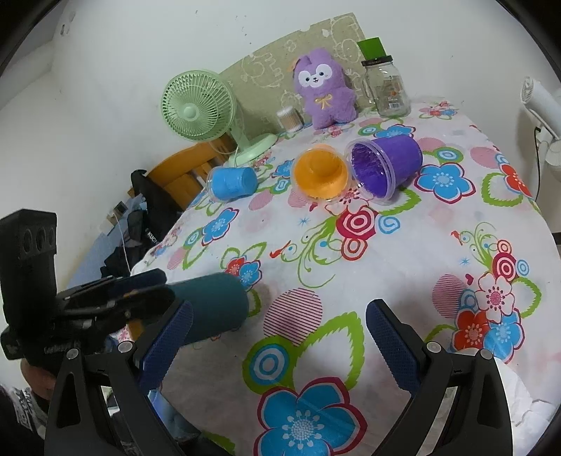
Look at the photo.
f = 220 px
Operator: What's the z-distance of pixel <342, 286> from the camera?
Robot: About 7 inches.
Operator: From where this photo was taken, how far away is pixel <298, 300>?
Robot: About 8 inches.
Operator: Quick one: depth of pixel <140, 175>?
Robot: About 37 inches.
Operator: Can you tell me which is farther away, pixel <255, 152> or pixel <379, 81>?
Robot: Pixel <255, 152>.
